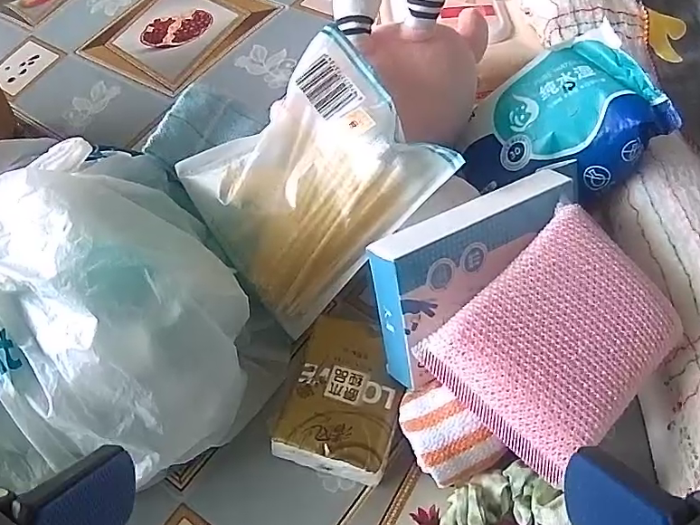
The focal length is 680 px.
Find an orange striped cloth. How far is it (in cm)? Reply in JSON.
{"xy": [443, 436], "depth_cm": 29.6}
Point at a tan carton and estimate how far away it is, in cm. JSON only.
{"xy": [339, 405], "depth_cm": 32.5}
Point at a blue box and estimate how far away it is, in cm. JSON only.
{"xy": [457, 269], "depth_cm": 29.7}
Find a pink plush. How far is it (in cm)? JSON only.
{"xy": [430, 74], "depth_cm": 33.8}
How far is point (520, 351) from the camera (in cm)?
27.4
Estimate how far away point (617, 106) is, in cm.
31.8
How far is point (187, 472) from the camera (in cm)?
34.0
